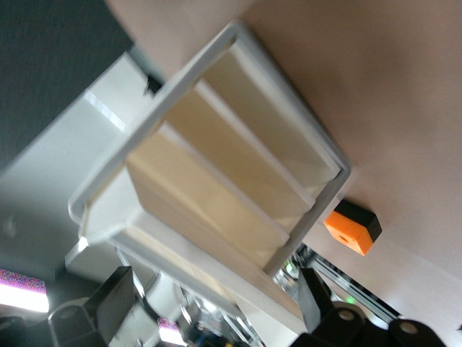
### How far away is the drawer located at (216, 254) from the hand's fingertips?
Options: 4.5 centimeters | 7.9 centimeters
7.9 centimeters

